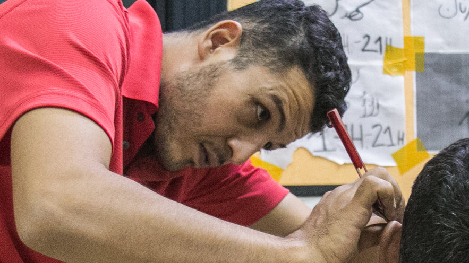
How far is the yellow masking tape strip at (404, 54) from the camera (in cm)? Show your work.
Edges: (384, 55), (424, 55)
Real span ~ 8.6 cm
Span in pixels = 424 - 384 = 40 px
Focal length ~ 850 px
Distance from the camera = focal length * real span / span in pixels = 850 * 8.6 / 40 = 182.8 cm
